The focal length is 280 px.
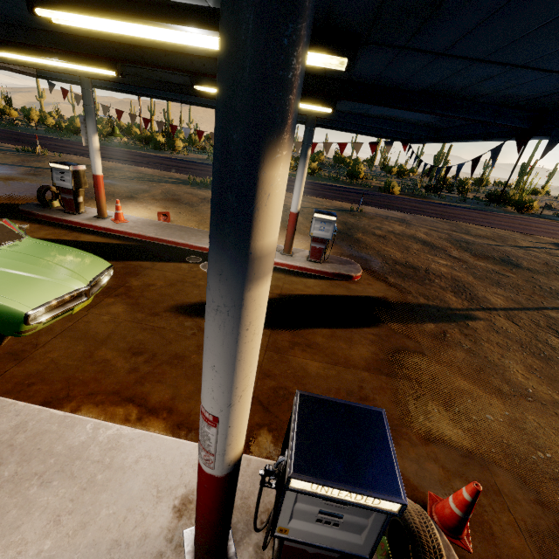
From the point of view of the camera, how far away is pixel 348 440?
1.85m

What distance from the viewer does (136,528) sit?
8.06 ft

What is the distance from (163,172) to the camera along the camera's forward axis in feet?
61.4

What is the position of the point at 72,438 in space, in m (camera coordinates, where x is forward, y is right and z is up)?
(3.04, -2.25, -1.72)

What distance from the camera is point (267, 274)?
1.16 m

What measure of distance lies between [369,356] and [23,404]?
17.1ft

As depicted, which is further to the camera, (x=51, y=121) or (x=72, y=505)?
(x=51, y=121)

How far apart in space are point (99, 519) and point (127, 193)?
13332 millimetres

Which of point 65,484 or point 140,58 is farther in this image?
point 140,58

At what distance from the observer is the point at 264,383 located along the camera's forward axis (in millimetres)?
4430

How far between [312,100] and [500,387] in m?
6.62

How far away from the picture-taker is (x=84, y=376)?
402cm

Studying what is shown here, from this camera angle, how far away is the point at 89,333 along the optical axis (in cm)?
476

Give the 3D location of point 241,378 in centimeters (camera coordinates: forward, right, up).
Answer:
(135, -18, -48)

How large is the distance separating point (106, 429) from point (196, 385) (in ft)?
4.04

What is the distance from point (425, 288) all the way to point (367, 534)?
8145 mm

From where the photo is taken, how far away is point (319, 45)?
2.40 m

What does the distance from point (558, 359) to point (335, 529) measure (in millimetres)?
7412

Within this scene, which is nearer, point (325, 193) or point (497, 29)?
point (497, 29)

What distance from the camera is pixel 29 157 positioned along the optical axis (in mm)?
16828

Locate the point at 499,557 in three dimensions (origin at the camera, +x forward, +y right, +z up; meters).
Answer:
(2.86, 2.25, -2.84)

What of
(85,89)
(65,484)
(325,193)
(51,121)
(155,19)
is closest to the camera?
(155,19)

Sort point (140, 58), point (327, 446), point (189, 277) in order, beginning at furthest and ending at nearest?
point (189, 277), point (140, 58), point (327, 446)
